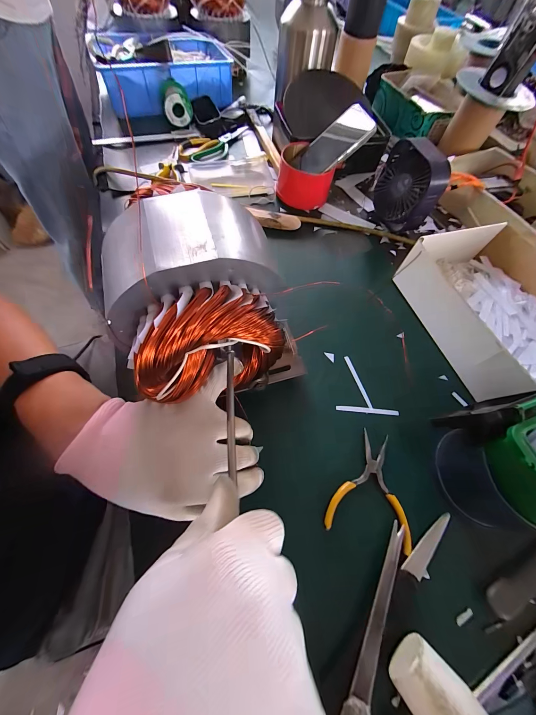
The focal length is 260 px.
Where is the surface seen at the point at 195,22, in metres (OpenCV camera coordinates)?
(-0.176, -0.812, 0.638)

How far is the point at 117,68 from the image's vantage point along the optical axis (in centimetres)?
52.8

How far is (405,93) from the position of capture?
0.647 meters

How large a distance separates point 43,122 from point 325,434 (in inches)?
34.03

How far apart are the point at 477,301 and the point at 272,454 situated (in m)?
0.362

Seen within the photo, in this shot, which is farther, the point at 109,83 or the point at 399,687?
the point at 109,83

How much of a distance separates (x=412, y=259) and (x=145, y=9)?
0.828 meters

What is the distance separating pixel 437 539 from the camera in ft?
0.882

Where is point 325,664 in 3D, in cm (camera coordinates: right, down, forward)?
(4.9, 26.2, 22.5)

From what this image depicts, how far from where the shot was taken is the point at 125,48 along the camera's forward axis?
572 millimetres

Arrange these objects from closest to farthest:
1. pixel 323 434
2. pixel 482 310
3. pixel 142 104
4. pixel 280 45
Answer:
pixel 323 434
pixel 482 310
pixel 280 45
pixel 142 104

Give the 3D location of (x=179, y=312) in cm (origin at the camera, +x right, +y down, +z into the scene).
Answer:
(-5.6, -2.8, 16.6)

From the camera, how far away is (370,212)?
1.724ft

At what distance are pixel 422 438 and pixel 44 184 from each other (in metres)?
0.983

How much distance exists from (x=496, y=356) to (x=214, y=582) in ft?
1.179

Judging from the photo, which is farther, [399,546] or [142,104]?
[142,104]

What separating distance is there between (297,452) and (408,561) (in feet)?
0.486

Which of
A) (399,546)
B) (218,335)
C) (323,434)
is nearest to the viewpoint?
(218,335)

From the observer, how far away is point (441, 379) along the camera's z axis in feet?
1.190

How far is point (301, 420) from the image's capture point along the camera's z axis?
351mm

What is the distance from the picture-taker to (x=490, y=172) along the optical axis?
1.827 feet

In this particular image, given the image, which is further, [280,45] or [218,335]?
[280,45]

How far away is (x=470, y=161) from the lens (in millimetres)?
544
